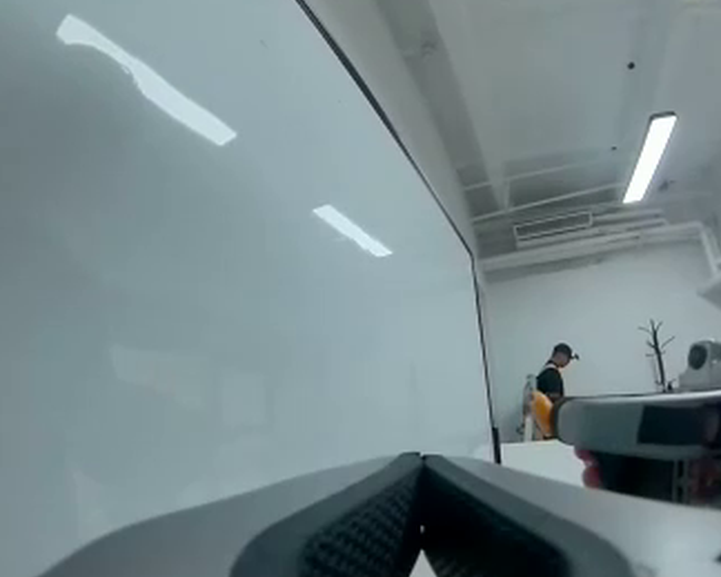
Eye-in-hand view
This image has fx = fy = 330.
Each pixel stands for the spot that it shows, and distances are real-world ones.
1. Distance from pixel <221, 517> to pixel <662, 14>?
Roughly 3.05 m.
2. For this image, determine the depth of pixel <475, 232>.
4.07 m or so.
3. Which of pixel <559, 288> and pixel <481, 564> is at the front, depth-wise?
Pixel <481, 564> is closer to the camera.
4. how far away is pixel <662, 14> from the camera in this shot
Somewhere near 1.32 m.
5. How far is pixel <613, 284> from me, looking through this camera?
3.45 m.
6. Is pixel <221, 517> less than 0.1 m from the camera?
Yes
